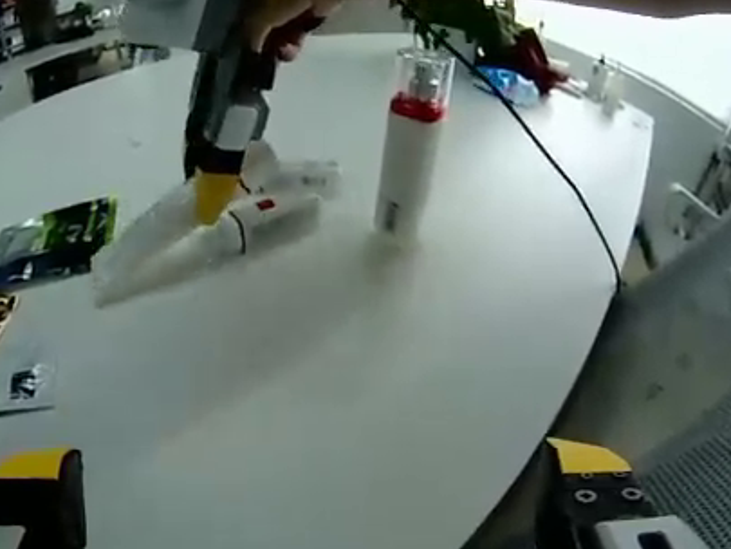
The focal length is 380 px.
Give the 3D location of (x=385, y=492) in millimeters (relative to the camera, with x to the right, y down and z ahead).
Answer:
(15, 120, 188)

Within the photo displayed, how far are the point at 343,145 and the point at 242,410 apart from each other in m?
0.38

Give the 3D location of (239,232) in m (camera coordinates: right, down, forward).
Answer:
(-0.103, -0.035, 0.302)

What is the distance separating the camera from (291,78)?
2.350 feet

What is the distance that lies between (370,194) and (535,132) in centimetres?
45.3

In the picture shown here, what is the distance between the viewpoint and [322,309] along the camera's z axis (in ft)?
0.91

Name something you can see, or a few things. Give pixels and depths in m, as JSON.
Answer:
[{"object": "red-collared white bottle", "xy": [408, 148], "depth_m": 0.279}]

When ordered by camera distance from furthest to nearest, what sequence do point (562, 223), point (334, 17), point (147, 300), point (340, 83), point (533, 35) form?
point (334, 17)
point (533, 35)
point (340, 83)
point (562, 223)
point (147, 300)

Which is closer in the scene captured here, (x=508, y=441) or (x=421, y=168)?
(x=508, y=441)

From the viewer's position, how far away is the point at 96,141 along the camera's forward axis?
0.46 m

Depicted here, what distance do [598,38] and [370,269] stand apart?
7.790 feet

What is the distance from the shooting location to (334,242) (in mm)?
335

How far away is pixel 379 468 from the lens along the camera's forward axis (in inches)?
7.79

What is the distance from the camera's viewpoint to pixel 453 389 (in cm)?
24.2

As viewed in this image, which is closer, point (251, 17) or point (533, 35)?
point (251, 17)

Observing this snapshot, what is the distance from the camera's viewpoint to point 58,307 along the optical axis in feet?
0.78

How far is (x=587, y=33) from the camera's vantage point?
1.66 meters

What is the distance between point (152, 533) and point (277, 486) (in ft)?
0.25
